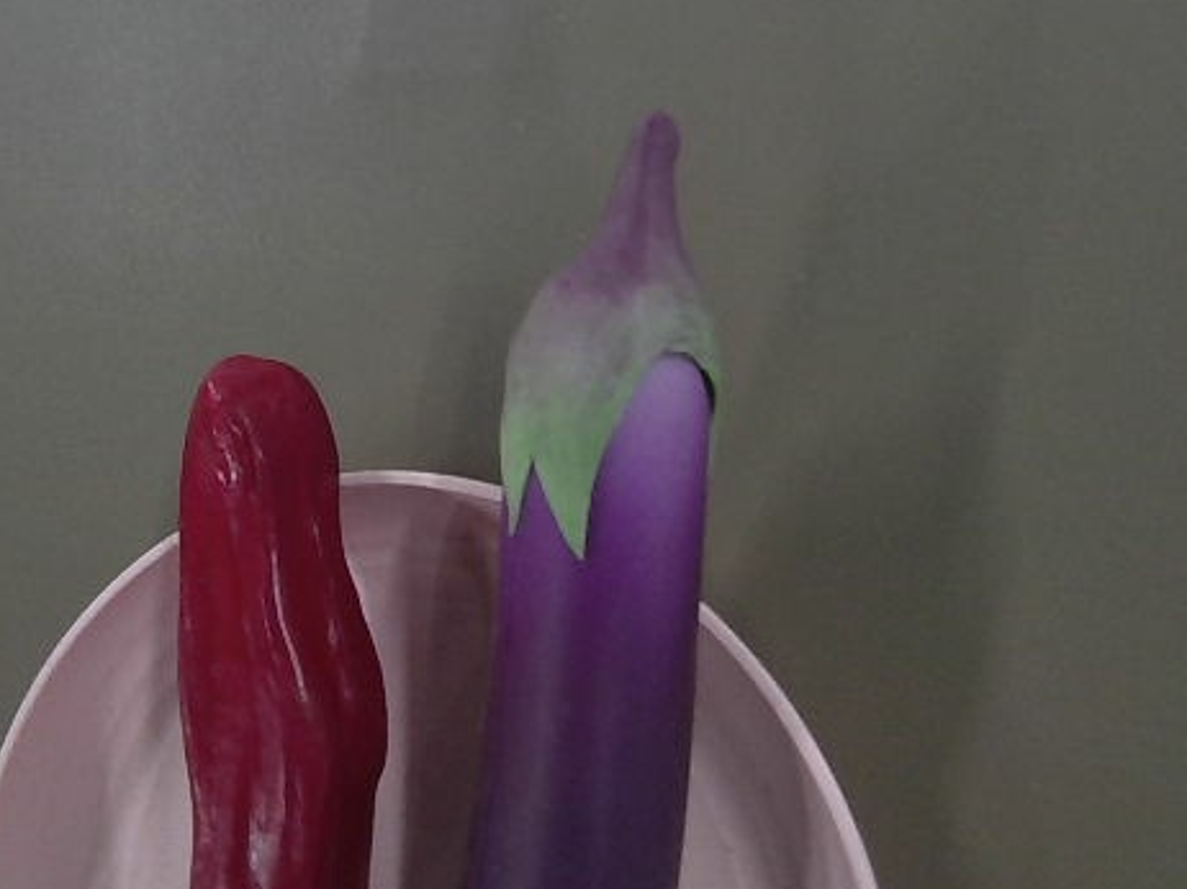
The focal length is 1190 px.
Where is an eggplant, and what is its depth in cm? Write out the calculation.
Location: (597, 705)
Opposite edges: (501, 547), (701, 567)
Apparent size = √((701 − 501)² + (567 − 547)²) = 201 px
Real size ≈ 3.5 cm
Depth = focal length × real size / apparent size = 1190 × 3.5 / 201 = 20.7 cm
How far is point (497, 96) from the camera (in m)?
0.291
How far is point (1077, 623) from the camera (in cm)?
22.9
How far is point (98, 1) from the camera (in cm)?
34.1
